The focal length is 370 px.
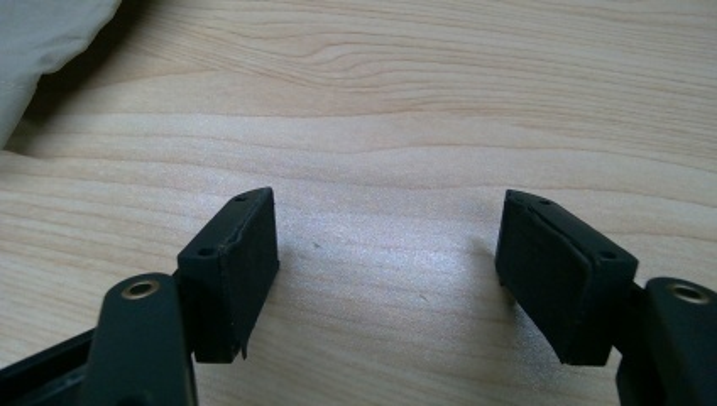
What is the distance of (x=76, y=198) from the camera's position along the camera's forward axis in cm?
11.6

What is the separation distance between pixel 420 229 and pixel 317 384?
51mm

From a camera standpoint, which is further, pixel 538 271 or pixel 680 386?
pixel 538 271

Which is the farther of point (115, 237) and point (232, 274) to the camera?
point (115, 237)

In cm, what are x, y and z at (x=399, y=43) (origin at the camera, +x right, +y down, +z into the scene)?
(1.7, -6.6, 15.2)

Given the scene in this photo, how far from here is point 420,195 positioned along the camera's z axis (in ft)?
0.384

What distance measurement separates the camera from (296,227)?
11.1 cm

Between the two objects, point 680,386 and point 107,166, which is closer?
point 680,386

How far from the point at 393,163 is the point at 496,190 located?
0.113 ft

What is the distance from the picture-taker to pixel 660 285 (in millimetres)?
62

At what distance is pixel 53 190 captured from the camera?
0.117 meters

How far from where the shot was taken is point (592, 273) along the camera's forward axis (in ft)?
0.203

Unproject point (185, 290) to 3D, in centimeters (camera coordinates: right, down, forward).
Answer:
(-3.0, 1.5, 6.4)

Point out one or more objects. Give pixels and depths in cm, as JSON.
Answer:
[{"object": "cloth", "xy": [46, 38], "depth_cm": 13.6}]

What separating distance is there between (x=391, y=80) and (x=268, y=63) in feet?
0.162

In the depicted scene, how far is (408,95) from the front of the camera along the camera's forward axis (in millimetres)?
138

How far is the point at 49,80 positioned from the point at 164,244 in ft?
0.298

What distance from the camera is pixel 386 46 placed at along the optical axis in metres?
0.151
